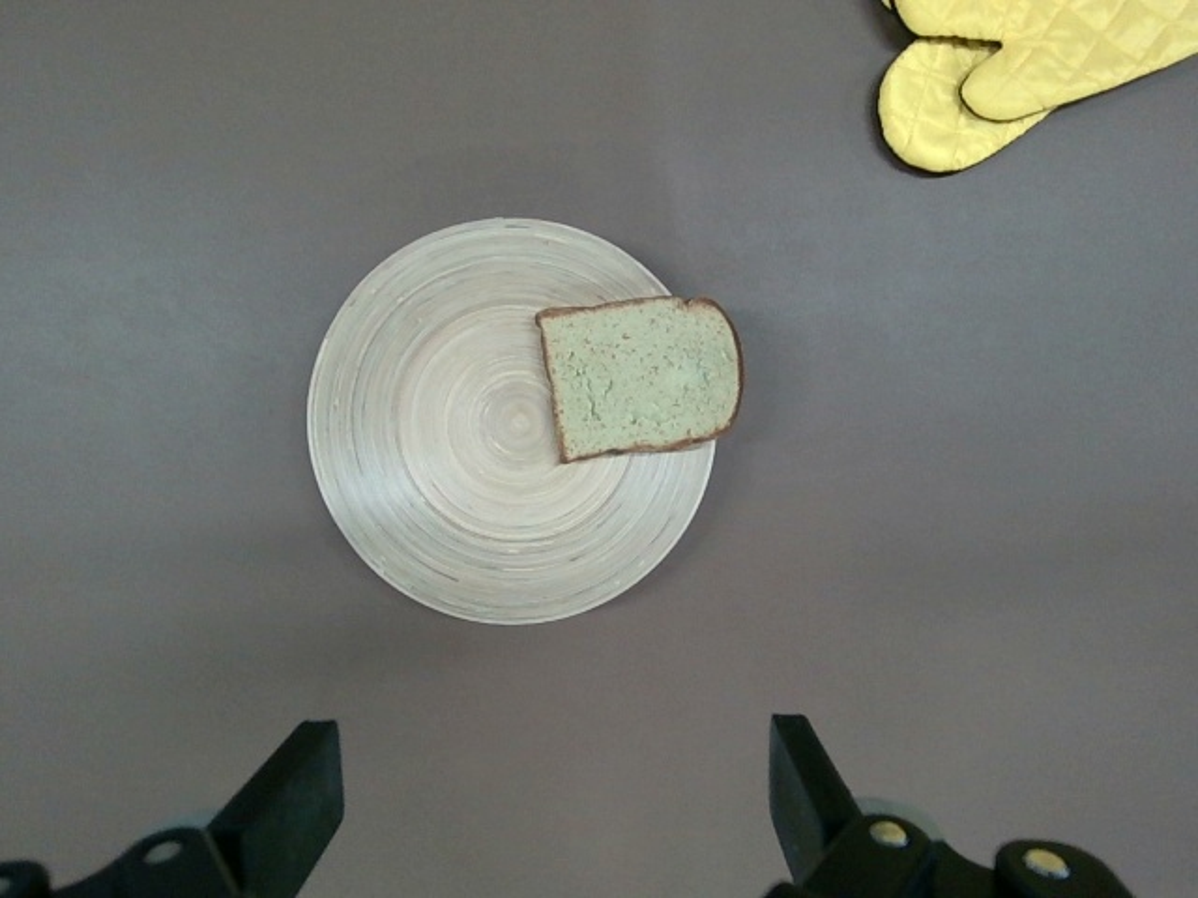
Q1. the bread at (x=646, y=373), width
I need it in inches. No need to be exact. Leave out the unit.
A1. 6

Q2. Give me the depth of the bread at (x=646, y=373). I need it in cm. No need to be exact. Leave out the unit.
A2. 52

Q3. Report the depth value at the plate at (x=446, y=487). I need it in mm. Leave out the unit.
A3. 564

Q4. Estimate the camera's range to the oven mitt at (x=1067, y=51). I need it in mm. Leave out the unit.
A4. 516

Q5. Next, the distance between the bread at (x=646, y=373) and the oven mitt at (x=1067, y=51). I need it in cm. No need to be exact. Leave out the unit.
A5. 38

